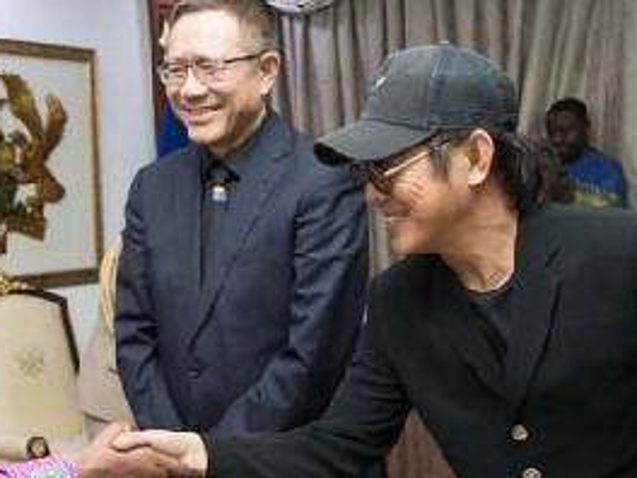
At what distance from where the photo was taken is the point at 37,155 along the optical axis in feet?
14.0

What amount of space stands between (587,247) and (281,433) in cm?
54

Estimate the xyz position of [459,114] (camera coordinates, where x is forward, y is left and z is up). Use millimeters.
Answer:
(1257, -165, 147)

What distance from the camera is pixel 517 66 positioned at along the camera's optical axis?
457 centimetres

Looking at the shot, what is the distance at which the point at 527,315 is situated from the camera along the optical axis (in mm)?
1238

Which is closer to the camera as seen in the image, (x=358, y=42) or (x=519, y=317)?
(x=519, y=317)

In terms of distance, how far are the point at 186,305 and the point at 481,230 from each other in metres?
0.62

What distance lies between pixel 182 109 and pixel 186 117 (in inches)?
0.6

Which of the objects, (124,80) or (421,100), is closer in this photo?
(421,100)

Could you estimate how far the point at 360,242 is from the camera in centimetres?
175

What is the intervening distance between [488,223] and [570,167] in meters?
3.07

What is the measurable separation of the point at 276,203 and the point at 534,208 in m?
0.53

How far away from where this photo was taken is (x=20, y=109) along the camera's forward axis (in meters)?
4.20

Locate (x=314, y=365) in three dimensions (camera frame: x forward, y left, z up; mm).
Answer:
(1673, 7, -209)

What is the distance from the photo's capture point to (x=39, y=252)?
4.34 metres

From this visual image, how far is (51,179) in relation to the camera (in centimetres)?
436

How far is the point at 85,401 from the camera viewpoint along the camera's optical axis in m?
2.71

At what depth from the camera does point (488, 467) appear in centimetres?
127

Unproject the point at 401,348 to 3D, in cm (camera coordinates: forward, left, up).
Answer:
(138, -11, -15)

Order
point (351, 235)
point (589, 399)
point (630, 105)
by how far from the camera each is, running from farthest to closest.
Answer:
point (630, 105), point (351, 235), point (589, 399)

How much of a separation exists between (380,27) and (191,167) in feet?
10.5

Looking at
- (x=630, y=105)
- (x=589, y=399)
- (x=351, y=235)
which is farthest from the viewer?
(x=630, y=105)

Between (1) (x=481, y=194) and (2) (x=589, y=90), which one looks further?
(2) (x=589, y=90)
